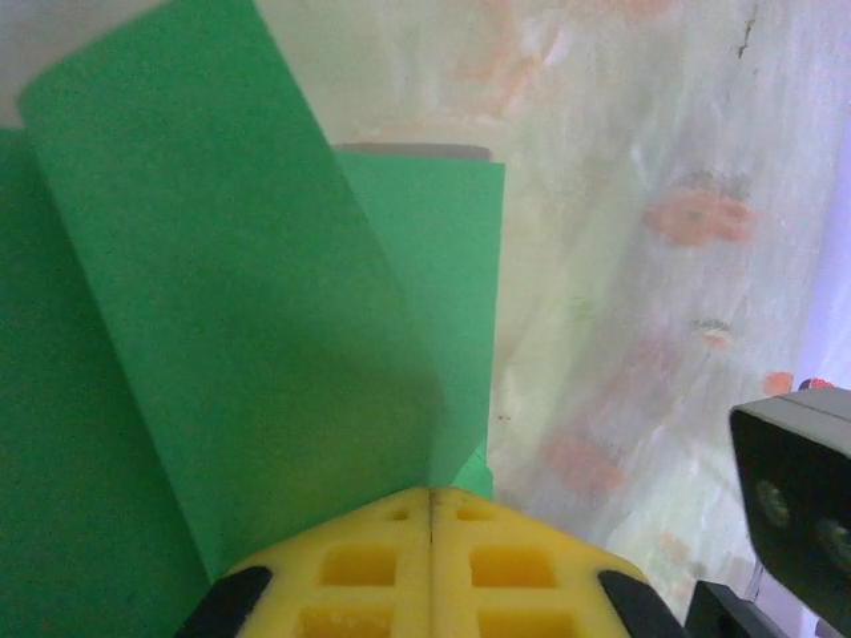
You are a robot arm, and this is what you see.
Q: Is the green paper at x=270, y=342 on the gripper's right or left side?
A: Left.
